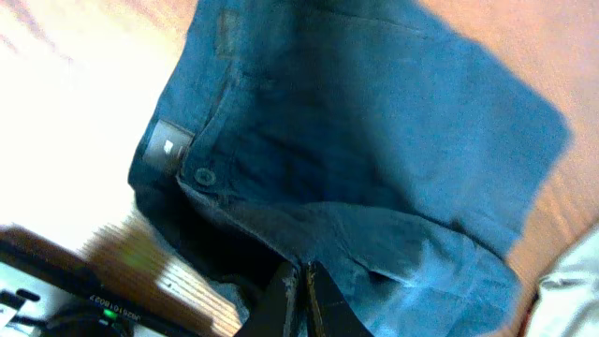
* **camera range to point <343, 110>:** 29 centimetres
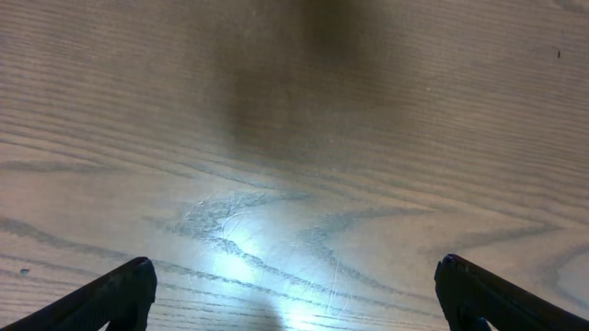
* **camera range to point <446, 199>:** 25 centimetres
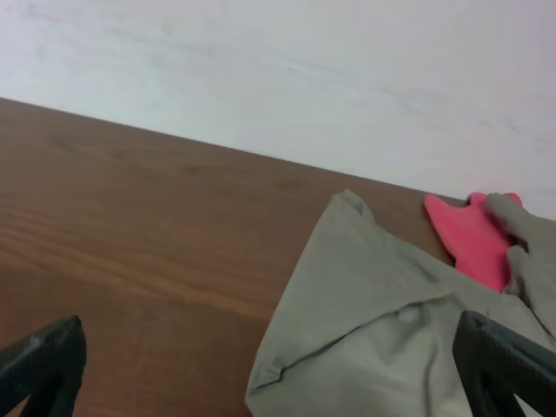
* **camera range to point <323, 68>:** 54 centimetres
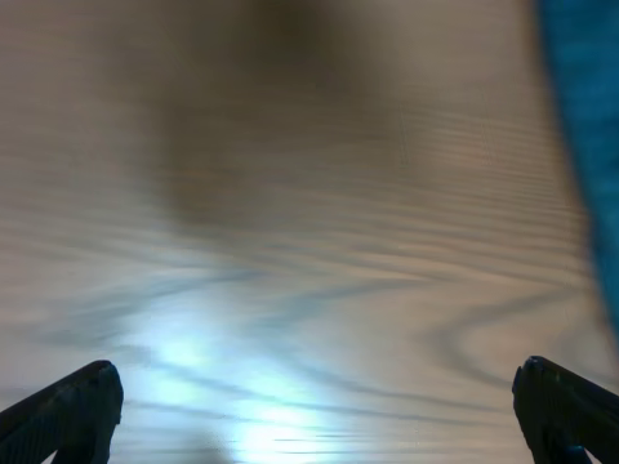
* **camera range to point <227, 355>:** 24 centimetres
